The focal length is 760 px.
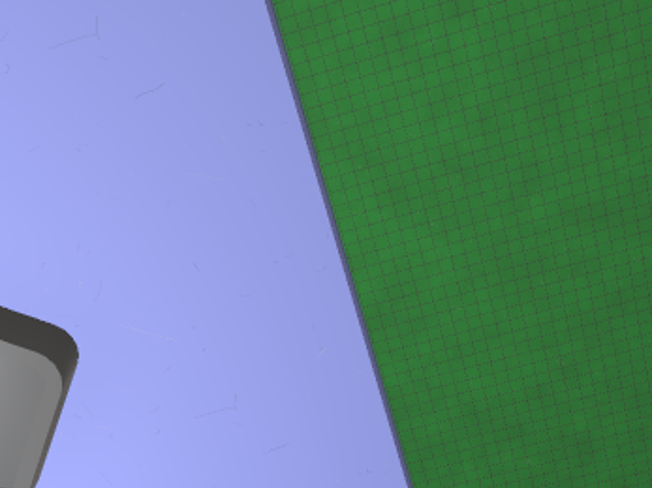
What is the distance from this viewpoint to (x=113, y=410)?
36.9 cm

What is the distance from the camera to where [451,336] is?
4.196ft

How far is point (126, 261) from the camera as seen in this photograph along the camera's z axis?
344 millimetres

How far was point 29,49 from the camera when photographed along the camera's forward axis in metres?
0.311

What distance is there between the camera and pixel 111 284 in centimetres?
34.7

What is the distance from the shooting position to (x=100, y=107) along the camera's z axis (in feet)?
1.051

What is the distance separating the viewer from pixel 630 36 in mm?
1130
